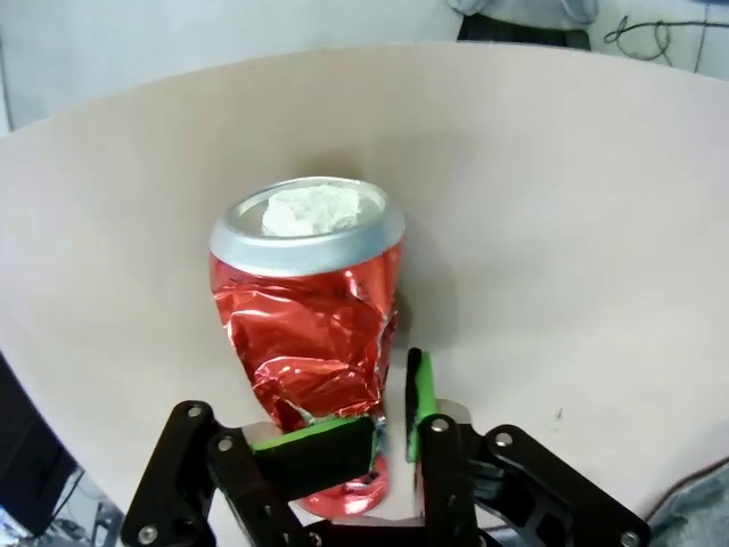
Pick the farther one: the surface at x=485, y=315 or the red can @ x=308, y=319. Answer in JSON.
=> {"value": "surface at x=485, y=315"}
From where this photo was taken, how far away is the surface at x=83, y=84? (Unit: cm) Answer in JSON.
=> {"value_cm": 86.4}
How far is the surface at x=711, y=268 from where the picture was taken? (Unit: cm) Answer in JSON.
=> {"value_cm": 14.5}
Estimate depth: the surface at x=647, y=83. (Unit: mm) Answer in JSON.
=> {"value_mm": 108}
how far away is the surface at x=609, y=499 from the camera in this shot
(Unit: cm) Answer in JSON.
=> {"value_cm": 7.8}
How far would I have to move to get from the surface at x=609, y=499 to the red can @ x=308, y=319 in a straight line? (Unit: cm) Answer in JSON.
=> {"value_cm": 9.0}
